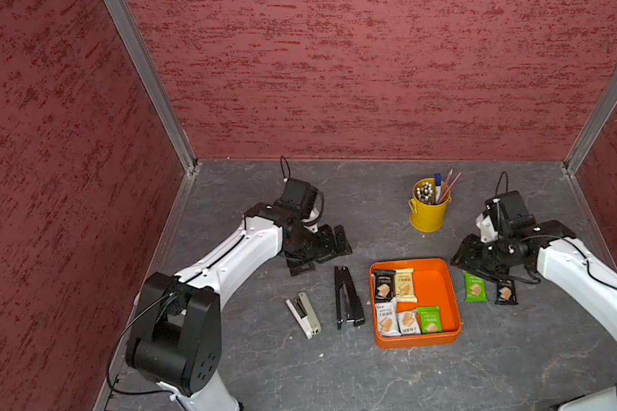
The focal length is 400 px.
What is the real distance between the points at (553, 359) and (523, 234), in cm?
41.4
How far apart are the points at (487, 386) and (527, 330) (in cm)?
16.5
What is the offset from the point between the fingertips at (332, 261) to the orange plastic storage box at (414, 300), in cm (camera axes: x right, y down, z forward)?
18.9, 9.9, 4.4
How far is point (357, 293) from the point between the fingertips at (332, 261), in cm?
10.9
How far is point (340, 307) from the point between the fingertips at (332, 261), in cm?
11.1
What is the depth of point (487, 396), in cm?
81.9
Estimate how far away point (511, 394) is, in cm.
82.3
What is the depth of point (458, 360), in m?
0.866
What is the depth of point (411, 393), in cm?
82.4
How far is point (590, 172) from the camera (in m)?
1.206
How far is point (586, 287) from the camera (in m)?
0.530
